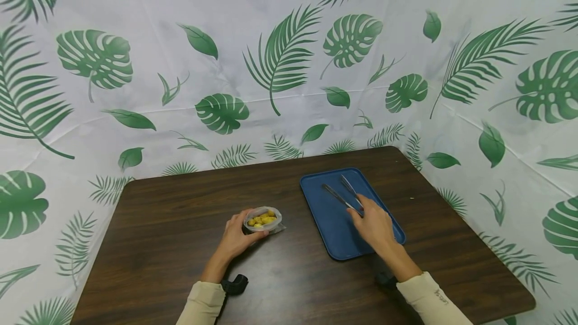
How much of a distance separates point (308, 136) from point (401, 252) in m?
0.471

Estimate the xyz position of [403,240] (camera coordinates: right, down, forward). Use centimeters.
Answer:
(31.4, 22.9, 57.5)

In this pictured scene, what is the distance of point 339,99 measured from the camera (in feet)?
2.244

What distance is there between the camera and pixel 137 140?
64.0 centimetres

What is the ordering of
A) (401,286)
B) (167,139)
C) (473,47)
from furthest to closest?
(167,139), (473,47), (401,286)

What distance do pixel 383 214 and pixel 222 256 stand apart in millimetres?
385

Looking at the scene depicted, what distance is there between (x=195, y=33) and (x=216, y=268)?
1.896 ft

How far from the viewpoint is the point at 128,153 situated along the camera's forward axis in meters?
0.657

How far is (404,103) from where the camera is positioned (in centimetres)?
76.0

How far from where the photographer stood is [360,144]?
0.850 metres

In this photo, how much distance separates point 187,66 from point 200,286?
55.1cm

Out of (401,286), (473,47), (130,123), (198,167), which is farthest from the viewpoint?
(198,167)

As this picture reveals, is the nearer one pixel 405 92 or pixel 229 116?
pixel 229 116

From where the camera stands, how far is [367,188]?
69.2cm

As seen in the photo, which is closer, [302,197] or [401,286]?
[401,286]

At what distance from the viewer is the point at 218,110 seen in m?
0.622

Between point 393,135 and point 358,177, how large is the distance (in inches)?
11.51

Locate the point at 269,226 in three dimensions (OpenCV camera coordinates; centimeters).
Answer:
(-4.6, 18.4, 56.7)

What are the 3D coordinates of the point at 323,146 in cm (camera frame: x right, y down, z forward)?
(14.2, -6.8, 81.7)

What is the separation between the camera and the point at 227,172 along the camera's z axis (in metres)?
0.777

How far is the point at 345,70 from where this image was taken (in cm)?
61.7

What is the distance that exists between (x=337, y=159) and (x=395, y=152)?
24.3cm
